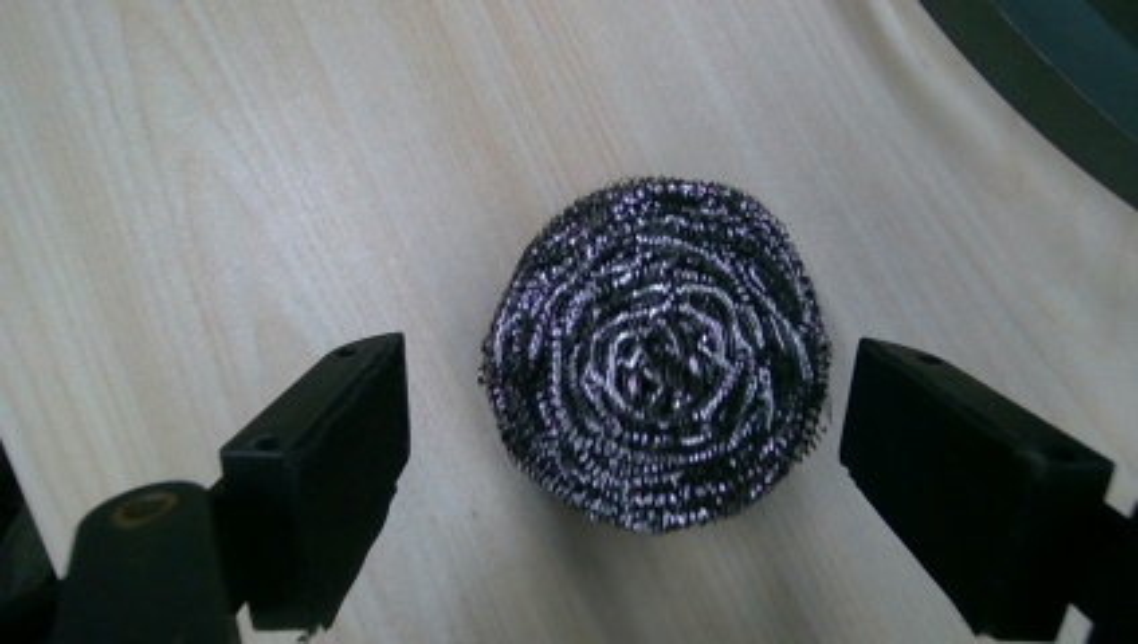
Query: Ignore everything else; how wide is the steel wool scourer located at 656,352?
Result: It's about 58 millimetres across.
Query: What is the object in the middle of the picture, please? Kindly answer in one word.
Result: Scourer
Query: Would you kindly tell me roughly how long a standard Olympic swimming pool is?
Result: A standard Olympic swimming pool is 50 metres long.
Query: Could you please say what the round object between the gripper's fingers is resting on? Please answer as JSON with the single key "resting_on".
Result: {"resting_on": "wooden surface"}
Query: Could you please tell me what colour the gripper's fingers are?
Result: The gripper's fingers are black.
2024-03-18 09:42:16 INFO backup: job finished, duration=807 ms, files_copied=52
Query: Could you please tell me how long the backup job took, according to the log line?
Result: The backup job took 807 ms.
